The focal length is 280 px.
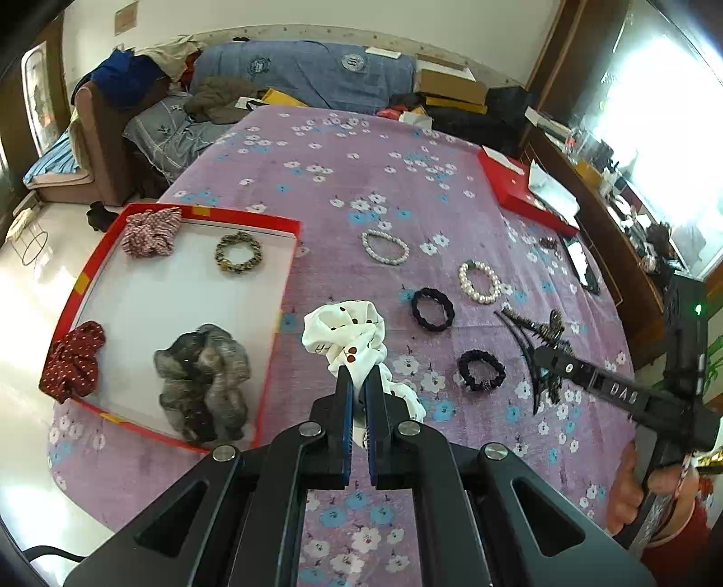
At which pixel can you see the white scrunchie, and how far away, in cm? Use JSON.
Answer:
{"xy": [345, 332], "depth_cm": 13.1}

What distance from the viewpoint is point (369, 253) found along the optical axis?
0.348 metres

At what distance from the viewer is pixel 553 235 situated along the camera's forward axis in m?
0.498

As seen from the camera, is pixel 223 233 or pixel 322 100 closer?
pixel 223 233

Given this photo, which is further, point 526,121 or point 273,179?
point 526,121

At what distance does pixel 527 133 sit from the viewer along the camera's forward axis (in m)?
1.058

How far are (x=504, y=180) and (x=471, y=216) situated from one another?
16.7 centimetres

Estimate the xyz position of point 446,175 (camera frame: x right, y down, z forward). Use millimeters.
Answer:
(177, -259, 511)

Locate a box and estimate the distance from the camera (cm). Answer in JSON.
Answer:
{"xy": [520, 194], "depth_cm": 48.4}

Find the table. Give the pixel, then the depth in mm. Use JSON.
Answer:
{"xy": [343, 181], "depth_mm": 427}

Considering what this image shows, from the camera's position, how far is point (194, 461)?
18.1 centimetres

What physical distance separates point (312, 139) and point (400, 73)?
119.7cm

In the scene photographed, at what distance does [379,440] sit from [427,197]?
0.450 m

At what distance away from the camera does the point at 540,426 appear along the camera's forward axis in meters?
0.262

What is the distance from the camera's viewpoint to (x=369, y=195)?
418 millimetres

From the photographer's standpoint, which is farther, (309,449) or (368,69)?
(368,69)

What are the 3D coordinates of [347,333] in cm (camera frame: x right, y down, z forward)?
(-0.6, 1.5, 13.1)

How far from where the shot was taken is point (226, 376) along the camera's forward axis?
0.575 feet

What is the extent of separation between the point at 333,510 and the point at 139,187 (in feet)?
6.645

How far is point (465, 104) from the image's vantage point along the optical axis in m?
1.035

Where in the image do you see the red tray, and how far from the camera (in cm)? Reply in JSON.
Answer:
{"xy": [288, 226], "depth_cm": 32.3}
